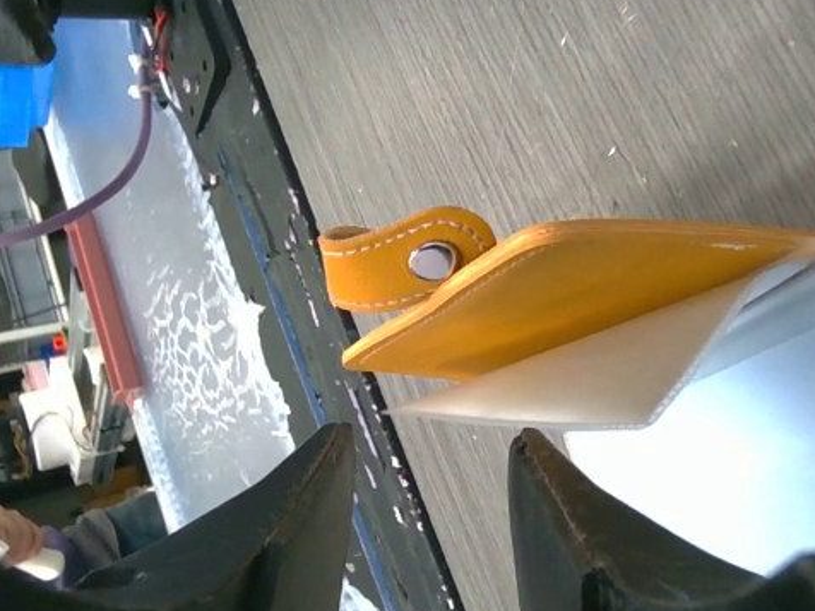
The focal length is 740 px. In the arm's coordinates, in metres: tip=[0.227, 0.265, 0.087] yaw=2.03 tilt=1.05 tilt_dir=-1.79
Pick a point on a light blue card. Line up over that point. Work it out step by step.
Light blue card: pixel (786, 449)
Where the gripper would land: (473, 428)
Error right in the picture: about 0.034 m
Error up in the picture: about -0.011 m
Picture right, in the arm's axes = (cos(yaw), sin(yaw)) = (cos(2.03), sin(2.03)) = (-0.443, 0.896)
Picture up, in the arm's axes = (-sin(yaw), cos(yaw)) = (-0.896, -0.443)
Move = error right * picture right + error up * picture up = 0.034 * (-0.443, 0.896) + (-0.011) * (-0.896, -0.443) = (-0.005, 0.035) m
New position = tip + move = (0.227, 0.265) + (-0.005, 0.035) = (0.222, 0.300) m
Distance to move = sqrt((-0.005)^2 + 0.035^2) = 0.035 m
Lined up before the move (within 0.02 m)? 0.035 >= 0.02, so no
